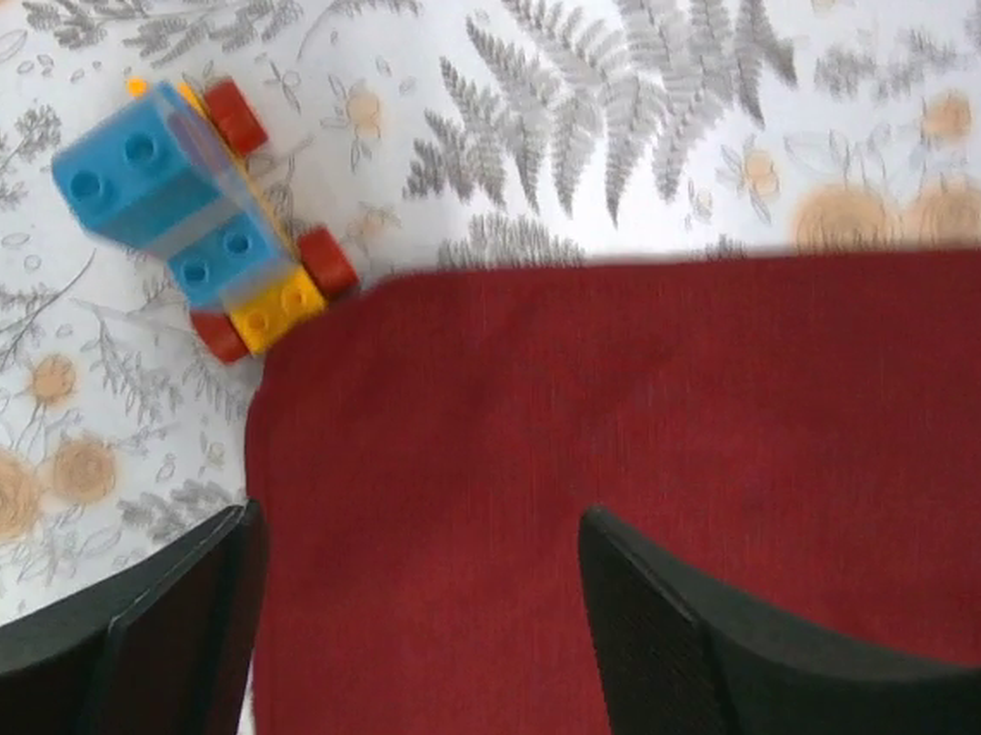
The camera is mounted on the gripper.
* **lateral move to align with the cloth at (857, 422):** right 6.7 inches
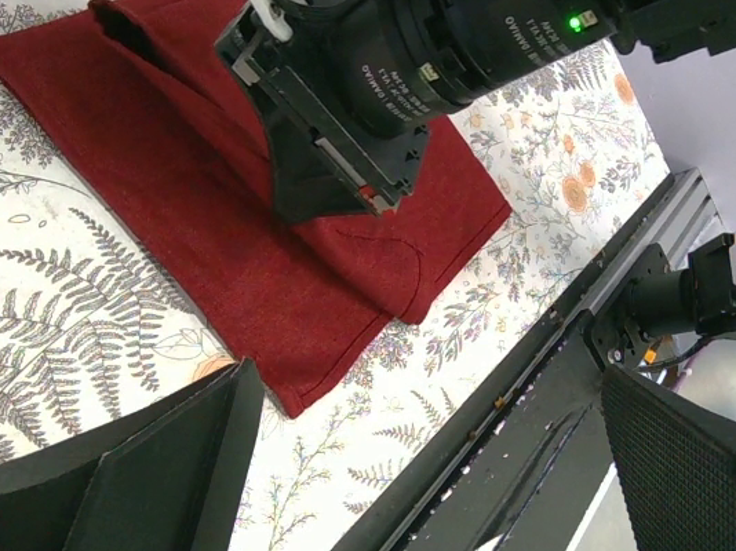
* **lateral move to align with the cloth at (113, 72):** left 6.8 inches
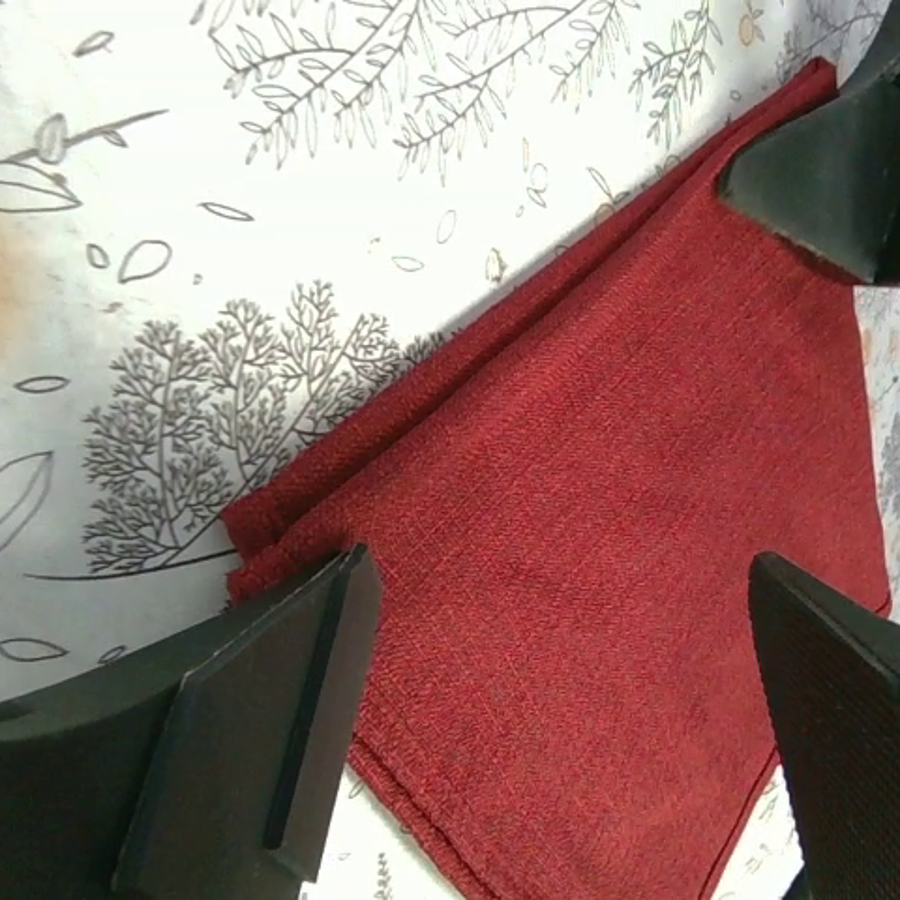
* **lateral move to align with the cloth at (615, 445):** right 0.6 inches
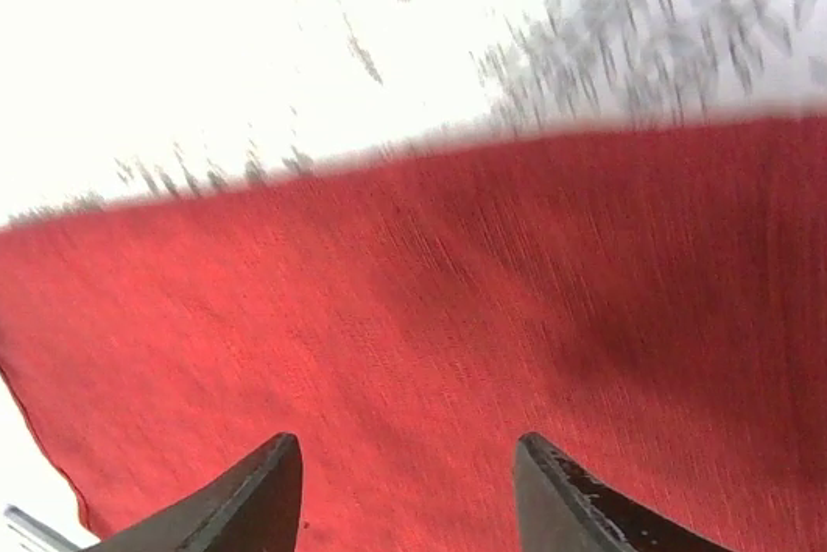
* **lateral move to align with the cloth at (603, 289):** right 1.6 inches
